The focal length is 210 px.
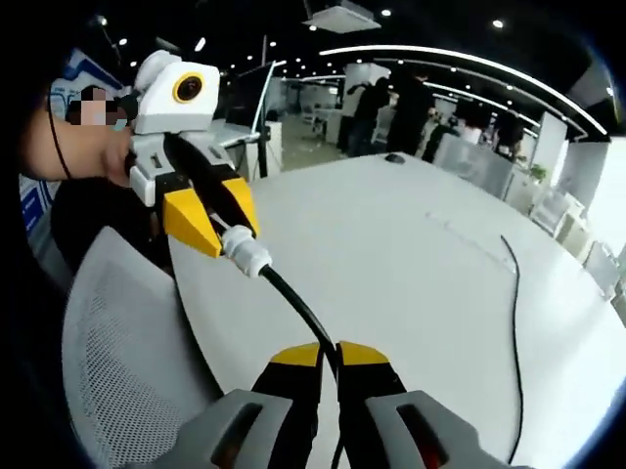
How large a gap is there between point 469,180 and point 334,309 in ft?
3.41

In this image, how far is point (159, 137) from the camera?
0.12 meters

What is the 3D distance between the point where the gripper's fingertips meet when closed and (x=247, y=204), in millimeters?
101

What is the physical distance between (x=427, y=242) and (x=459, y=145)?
0.85 metres

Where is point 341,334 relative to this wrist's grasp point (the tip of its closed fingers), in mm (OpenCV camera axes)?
(23, 58, 127)

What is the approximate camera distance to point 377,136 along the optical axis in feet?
8.45

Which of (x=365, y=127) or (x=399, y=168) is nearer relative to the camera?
(x=399, y=168)

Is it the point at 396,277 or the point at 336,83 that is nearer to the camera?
the point at 396,277

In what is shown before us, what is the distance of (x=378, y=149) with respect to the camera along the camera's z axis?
2.63m

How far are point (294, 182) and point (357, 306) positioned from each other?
449mm

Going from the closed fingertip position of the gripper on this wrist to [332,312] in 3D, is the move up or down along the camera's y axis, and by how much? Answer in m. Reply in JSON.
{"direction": "down", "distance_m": 0.035}

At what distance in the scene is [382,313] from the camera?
0.917ft

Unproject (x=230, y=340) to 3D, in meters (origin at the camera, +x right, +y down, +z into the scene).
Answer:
(-0.119, 0.128, 0.232)

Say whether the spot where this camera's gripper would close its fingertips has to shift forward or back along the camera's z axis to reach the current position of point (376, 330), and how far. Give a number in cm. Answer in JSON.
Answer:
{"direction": "forward", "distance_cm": 13.1}

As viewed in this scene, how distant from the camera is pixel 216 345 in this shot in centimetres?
22.3

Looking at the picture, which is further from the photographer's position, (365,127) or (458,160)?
(365,127)

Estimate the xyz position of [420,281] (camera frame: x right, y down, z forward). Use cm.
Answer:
(17.2, 6.8, 32.7)

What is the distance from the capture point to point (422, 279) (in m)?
0.33

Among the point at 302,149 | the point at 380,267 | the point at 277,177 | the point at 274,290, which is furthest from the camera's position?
the point at 302,149

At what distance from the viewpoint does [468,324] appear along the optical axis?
25.4 centimetres

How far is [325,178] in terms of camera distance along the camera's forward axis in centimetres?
64.8

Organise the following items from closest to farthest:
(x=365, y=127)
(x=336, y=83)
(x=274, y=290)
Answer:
1. (x=274, y=290)
2. (x=365, y=127)
3. (x=336, y=83)

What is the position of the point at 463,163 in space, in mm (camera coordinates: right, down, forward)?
(754, -422, 854)

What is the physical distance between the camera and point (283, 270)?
33.6 cm

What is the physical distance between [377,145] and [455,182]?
2.14 meters

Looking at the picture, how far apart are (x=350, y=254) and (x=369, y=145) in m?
2.82

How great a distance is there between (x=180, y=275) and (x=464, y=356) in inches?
18.86
